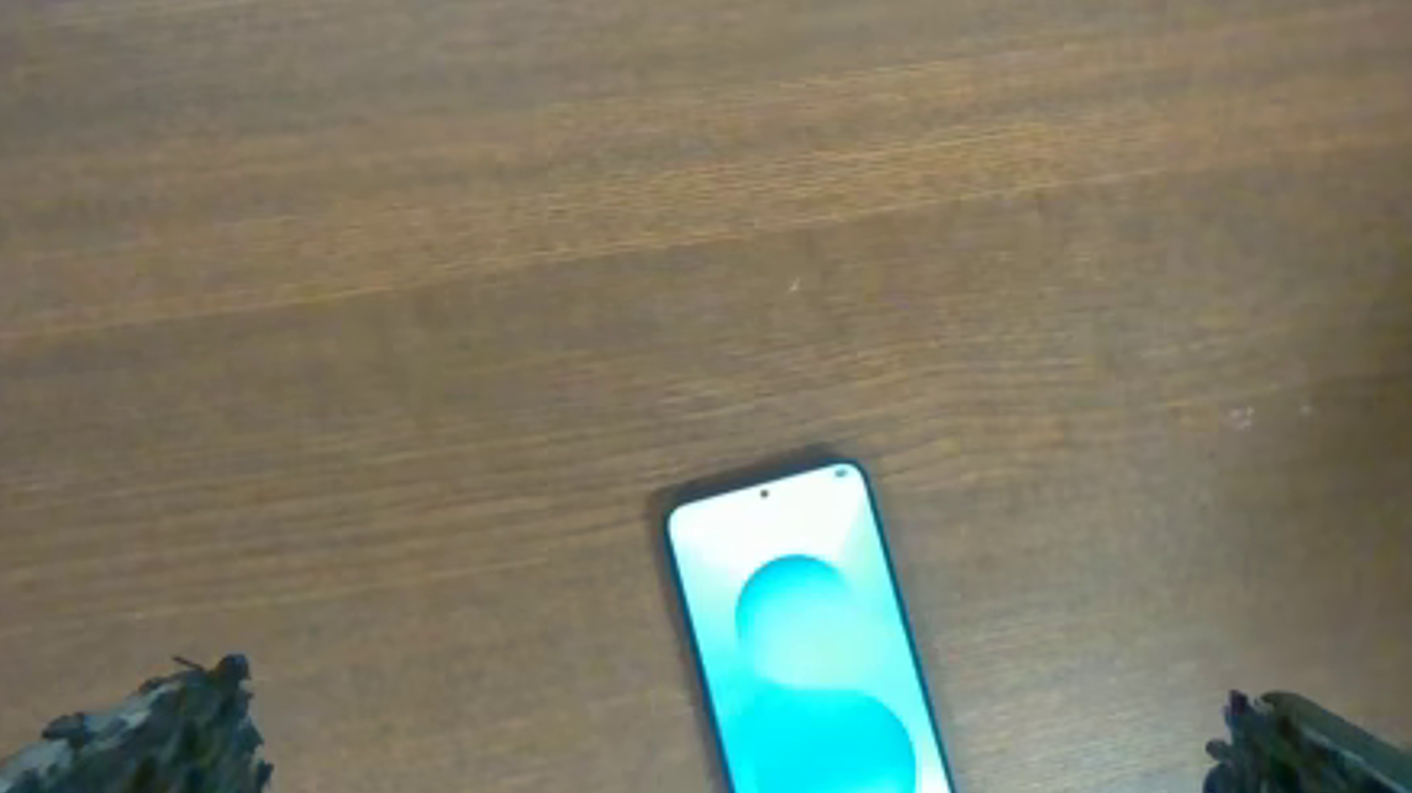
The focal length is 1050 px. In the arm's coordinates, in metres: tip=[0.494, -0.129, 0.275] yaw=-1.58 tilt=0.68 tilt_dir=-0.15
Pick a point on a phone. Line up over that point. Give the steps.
Phone: at (778, 556)
Spot straight below the gripper: (663, 633)
Offset right in the picture ≈ 0.039 m
Offset up in the picture ≈ 0.027 m
Picture right, in the arm's axes = (cos(yaw), sin(yaw)) = (cos(-1.58), sin(-1.58)) = (-0.009, -1.000)
Picture up, in the arm's axes = (-sin(yaw), cos(yaw)) = (1.000, -0.009)
Move = offset right * picture right + offset up * picture up = 0.039 * (-0.009, -1.000) + 0.027 * (1.000, -0.009) = (0.027, -0.039) m
New position = tip + move = (0.494, -0.129) + (0.027, -0.039) = (0.521, -0.168) m
Distance to move = sqrt(0.027^2 + (-0.039)^2) = 0.047 m
Already lined up (within 0.02 m)? 0.047 >= 0.02, so no
